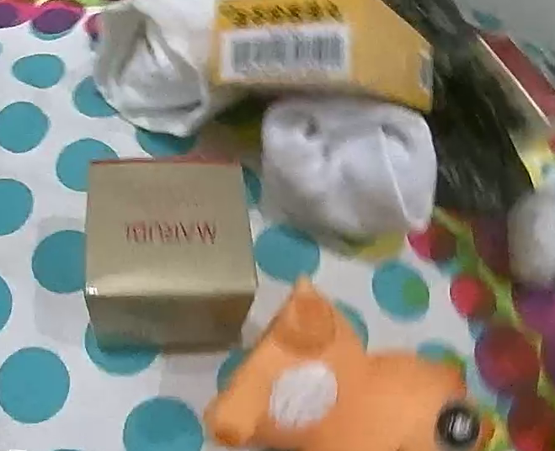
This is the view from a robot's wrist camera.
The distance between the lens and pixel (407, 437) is 12 cm.
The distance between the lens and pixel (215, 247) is 13 cm.
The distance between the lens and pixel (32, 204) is 17 cm.
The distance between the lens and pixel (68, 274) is 16 cm.
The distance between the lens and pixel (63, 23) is 22 cm.
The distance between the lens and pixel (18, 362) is 14 cm.
